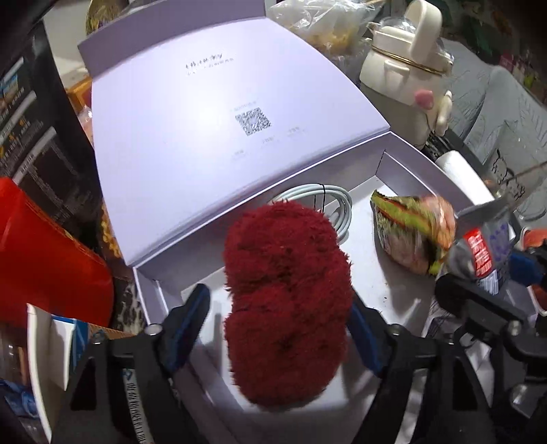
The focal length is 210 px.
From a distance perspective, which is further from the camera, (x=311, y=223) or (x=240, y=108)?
(x=240, y=108)

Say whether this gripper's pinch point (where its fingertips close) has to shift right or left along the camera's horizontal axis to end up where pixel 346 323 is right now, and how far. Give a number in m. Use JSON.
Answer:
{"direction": "right", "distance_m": 0.036}

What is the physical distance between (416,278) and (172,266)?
0.586 feet

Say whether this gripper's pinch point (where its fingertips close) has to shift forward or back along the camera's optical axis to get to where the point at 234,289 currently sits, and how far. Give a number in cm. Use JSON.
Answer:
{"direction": "back", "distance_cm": 3.9}

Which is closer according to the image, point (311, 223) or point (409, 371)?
point (409, 371)

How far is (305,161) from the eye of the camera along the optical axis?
0.413 ft

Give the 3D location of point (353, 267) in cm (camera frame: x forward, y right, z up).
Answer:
(14.6, 6.0, -2.7)

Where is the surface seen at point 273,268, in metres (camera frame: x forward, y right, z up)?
(0.088, 0.001, -0.016)

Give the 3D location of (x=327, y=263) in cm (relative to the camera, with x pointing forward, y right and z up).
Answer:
(9.0, 2.4, -1.4)

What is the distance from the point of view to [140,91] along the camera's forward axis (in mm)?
118

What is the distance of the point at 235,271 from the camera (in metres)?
0.09

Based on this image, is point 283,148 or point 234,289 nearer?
point 234,289

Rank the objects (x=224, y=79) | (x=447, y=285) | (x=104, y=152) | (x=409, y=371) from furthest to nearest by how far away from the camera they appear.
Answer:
(x=224, y=79)
(x=104, y=152)
(x=447, y=285)
(x=409, y=371)

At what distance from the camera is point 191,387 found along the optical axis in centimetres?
7.7

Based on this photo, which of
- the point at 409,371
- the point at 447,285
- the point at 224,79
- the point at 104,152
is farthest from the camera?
the point at 224,79

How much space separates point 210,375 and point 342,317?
8.7 centimetres

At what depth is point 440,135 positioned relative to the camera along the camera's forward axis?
0.16 meters

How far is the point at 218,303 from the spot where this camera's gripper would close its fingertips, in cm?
4.3

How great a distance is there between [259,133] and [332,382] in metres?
0.17

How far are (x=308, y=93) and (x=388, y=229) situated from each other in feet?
0.39

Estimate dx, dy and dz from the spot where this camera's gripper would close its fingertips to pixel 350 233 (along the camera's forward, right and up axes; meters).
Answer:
(0.029, 0.062, 0.033)

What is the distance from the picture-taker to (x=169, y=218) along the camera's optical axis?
4.27 inches

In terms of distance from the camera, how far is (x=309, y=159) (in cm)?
12.7

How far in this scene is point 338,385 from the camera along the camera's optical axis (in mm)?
106

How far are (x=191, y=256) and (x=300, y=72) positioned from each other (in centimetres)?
16.9

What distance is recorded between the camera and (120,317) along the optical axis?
0.14 metres

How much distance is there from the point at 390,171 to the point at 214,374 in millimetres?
218
